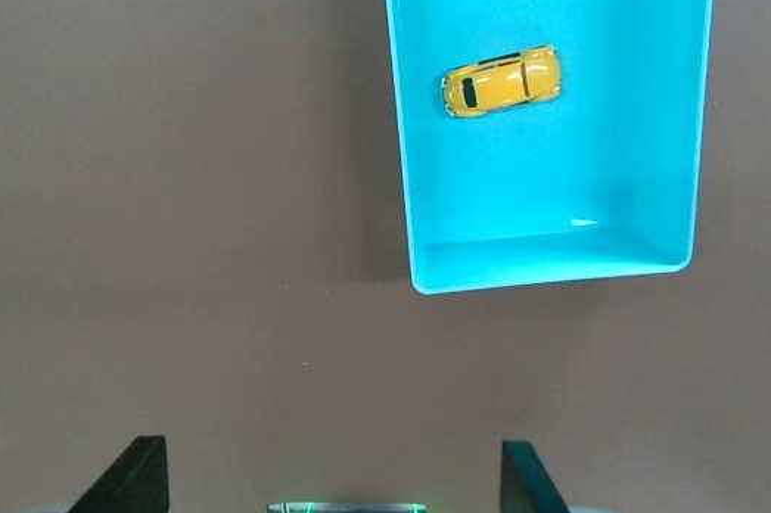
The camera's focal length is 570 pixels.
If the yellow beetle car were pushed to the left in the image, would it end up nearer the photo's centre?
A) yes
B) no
A
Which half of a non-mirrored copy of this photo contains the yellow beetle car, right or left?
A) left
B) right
B
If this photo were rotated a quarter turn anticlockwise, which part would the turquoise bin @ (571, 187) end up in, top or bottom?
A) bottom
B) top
B
